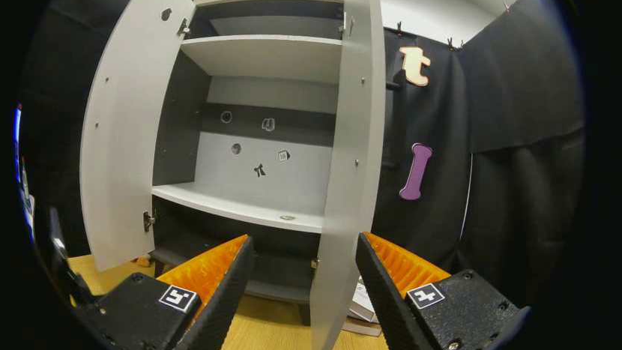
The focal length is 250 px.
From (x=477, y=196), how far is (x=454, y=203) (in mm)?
135

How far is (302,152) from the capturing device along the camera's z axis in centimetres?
79.1

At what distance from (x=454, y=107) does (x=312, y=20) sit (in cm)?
91.6

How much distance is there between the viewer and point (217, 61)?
64.3 cm

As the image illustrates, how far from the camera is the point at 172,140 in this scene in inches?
25.87

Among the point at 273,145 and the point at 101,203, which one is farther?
the point at 273,145

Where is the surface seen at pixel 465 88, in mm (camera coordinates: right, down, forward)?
(889, -521, 1054)

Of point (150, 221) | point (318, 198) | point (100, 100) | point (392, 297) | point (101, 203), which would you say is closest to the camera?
point (392, 297)

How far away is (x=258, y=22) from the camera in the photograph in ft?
1.99

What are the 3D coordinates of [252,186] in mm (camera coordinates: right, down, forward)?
(-204, 47, 813)

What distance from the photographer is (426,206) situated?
1.06 metres

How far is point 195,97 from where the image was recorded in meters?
0.73

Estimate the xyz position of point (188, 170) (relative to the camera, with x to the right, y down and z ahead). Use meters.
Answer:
(-0.448, -0.008, 0.791)

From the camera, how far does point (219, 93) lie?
81.2cm

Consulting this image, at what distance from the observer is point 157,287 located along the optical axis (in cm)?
7.3

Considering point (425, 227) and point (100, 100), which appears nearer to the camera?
point (100, 100)

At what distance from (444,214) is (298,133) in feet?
2.86

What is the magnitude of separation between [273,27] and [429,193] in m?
1.05

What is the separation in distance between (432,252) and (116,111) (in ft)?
4.69

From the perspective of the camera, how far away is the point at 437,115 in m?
1.05

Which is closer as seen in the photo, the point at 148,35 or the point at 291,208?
the point at 148,35

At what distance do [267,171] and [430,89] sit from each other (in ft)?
3.05

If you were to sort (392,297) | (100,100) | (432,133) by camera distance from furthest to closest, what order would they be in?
(432,133), (100,100), (392,297)
